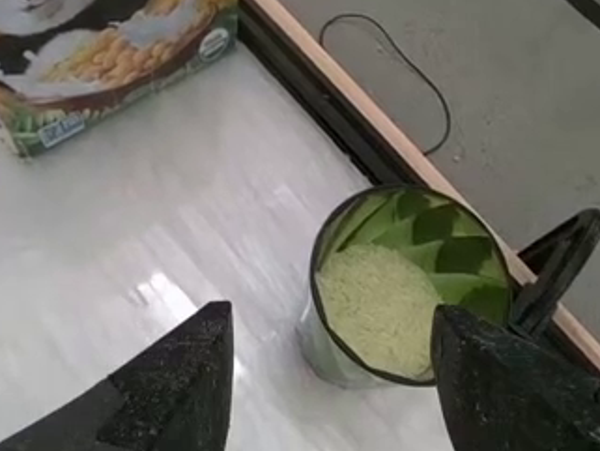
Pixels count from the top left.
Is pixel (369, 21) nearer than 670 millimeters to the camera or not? no
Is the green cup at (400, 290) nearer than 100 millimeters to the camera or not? no
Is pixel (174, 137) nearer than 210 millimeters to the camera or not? no
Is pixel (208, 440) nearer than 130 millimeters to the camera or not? yes
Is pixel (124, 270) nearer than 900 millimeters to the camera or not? yes
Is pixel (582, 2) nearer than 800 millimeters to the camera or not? no
